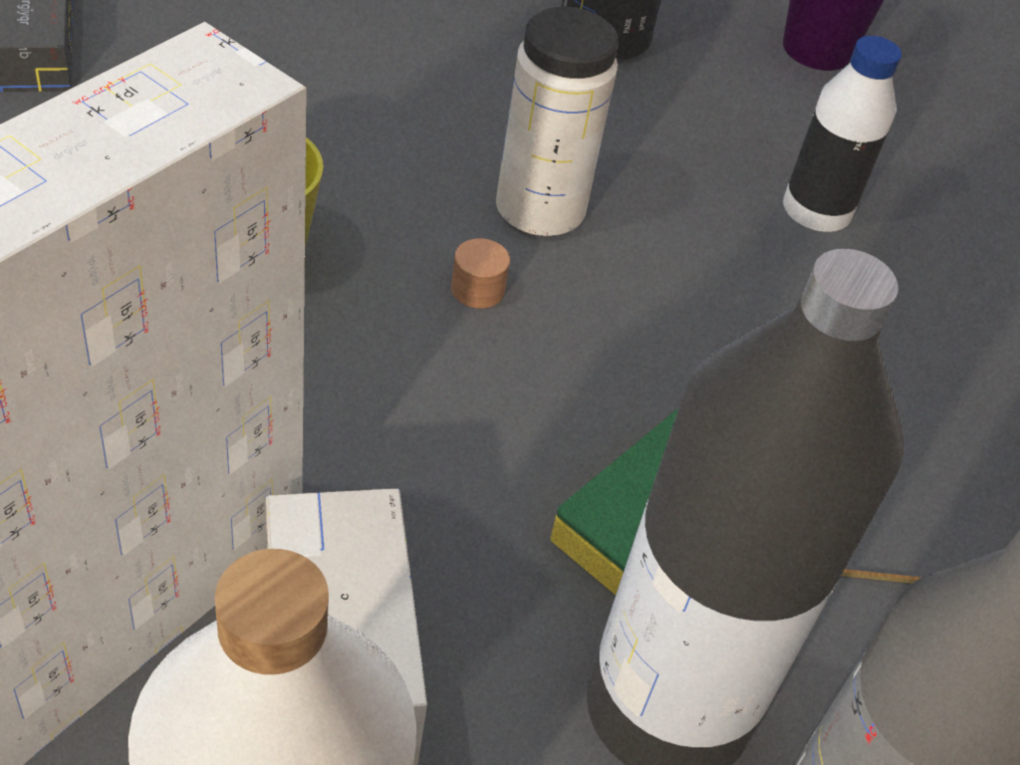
Need depth of the bottle seen at (750, 522) from the camera. Give it in centimetres. A rough figure will do.
Answer: 52 centimeters.
Camera distance of the jar seen at (556, 120), in centimetres? A rough figure will do.
Answer: 85 centimeters.
What distance separates the cylinder seen at (480, 273) from the camera, in centimetres? A rough figure will do.
Answer: 86 centimeters.
